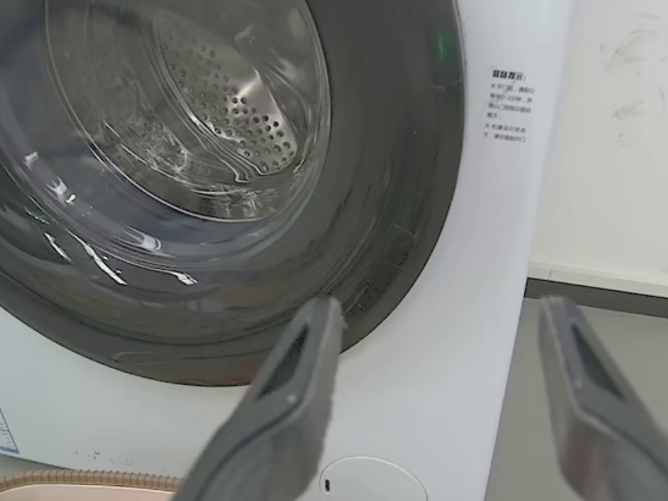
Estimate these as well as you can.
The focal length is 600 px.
How far back from the white washing machine at (x=495, y=214) is the surface at (x=152, y=425) along the optical axis? I need it in centimetres.
Answer:
approximately 22.0 cm
What distance is the surface at (x=442, y=433) from the camera at? I need it in centimetres.
Answer:
approximately 55.1 cm
Estimate how far from the lens the surface at (x=511, y=199) is. I need it in centimetres.
Answer:
approximately 42.9 cm
